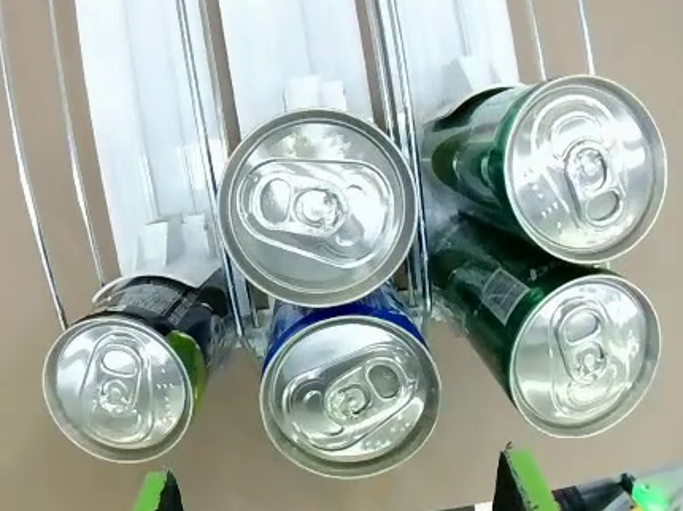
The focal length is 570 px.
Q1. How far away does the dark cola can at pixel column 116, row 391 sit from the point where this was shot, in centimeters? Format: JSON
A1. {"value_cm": 17.9}

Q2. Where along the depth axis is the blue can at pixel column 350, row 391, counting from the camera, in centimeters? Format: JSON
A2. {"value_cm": 16.1}

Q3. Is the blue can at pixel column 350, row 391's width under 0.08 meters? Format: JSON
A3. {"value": true}

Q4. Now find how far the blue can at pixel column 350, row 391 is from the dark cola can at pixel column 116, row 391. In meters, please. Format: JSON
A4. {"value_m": 0.076}

